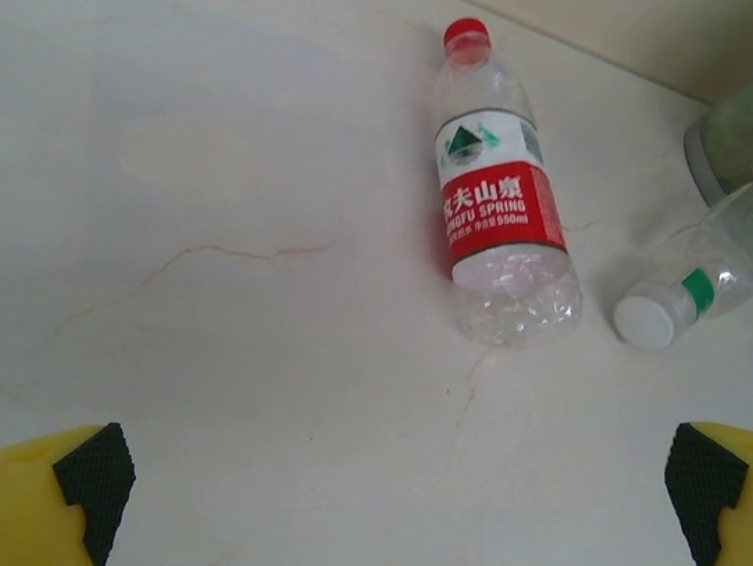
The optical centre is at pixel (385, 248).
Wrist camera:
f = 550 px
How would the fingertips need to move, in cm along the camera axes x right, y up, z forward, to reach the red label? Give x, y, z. (5.7, 5.6, 19.1)
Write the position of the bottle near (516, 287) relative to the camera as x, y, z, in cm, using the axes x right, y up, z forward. (6.4, -1.9, 27.0)
